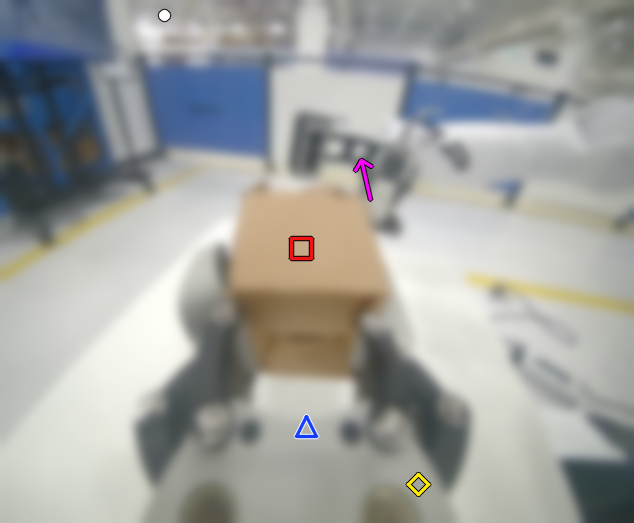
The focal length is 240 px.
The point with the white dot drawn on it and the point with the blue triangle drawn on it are 562.7 centimetres apart.
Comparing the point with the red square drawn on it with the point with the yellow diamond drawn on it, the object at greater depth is the point with the red square drawn on it.
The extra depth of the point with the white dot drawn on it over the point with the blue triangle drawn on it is 330.1 centimetres.
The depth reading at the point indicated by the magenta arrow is 30.2 centimetres.
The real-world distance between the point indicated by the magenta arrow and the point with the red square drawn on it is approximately 24.4 centimetres.
